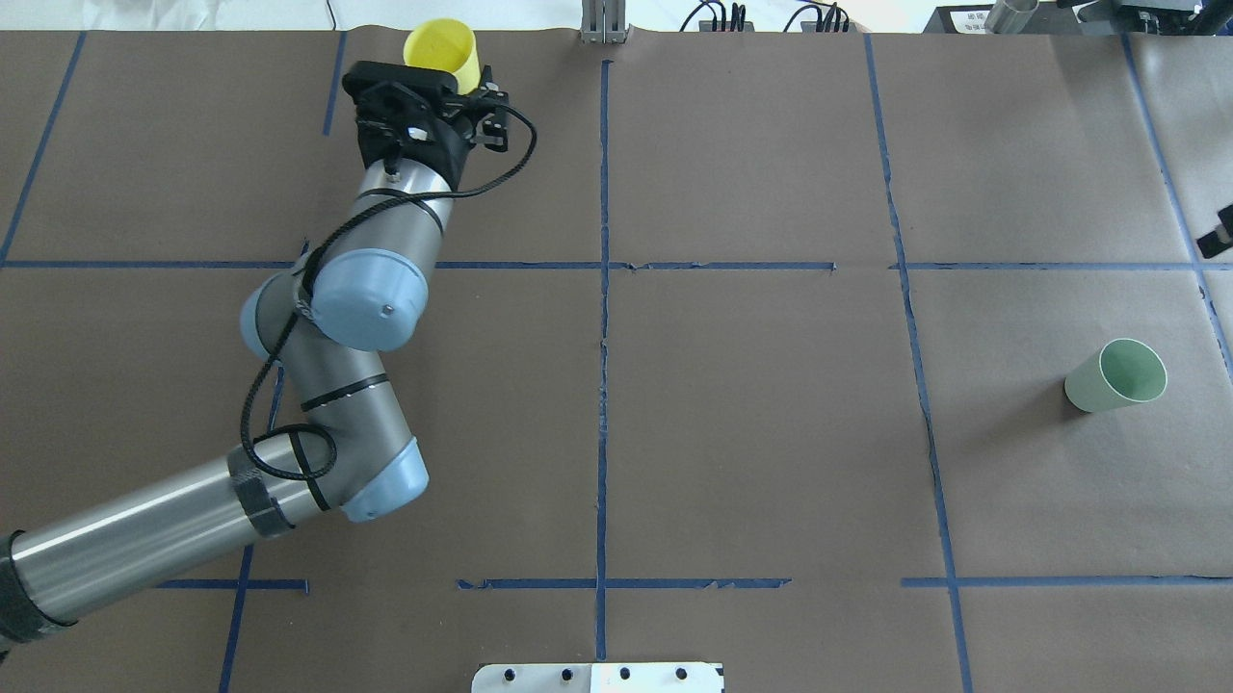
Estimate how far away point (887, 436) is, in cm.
81.8
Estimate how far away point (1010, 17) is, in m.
1.075
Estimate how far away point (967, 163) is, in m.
0.960
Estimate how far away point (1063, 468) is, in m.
0.802
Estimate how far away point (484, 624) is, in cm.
73.9
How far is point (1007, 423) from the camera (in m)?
0.826
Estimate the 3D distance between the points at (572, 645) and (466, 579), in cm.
13.8
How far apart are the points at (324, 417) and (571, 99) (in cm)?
62.8
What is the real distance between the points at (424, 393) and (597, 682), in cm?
38.7
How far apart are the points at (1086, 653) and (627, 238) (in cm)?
71.5
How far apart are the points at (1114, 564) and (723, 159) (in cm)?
68.9
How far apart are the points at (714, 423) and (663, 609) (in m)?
0.223
